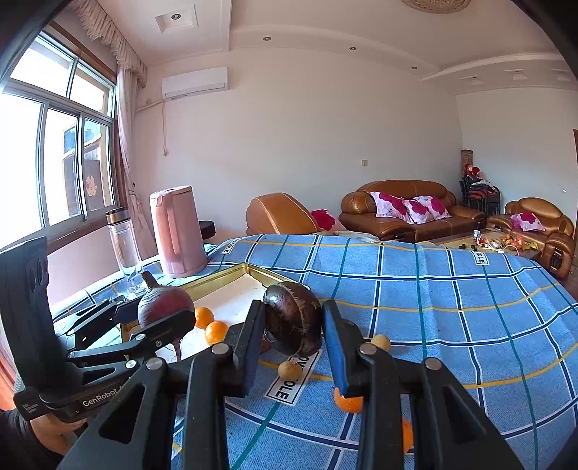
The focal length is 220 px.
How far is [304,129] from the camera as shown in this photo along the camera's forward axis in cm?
244.1

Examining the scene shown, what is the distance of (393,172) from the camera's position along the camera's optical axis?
2854 millimetres

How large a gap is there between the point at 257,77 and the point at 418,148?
258.1cm

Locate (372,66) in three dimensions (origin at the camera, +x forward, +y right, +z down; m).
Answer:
(2.309, 1.203, -2.728)

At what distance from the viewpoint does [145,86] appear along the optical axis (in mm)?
1706

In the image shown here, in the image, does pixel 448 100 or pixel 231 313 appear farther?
pixel 448 100

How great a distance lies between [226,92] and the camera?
2064 mm

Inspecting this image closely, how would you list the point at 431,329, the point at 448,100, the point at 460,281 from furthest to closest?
the point at 448,100 → the point at 460,281 → the point at 431,329

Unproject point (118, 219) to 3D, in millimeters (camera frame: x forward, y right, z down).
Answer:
(387, -393, -67)

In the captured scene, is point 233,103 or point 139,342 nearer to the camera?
point 139,342

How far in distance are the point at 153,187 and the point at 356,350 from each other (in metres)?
2.820

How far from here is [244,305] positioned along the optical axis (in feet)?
1.253

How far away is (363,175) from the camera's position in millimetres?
2773

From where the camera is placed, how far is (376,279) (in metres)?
0.399

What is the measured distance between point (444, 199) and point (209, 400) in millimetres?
3636

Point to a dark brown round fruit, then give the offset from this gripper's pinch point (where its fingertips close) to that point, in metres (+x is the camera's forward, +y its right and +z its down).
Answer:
[293,318], offset (-0.021, 0.000, -0.002)

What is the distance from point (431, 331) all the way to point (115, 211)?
64.2cm

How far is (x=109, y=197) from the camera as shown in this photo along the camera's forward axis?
1655 mm
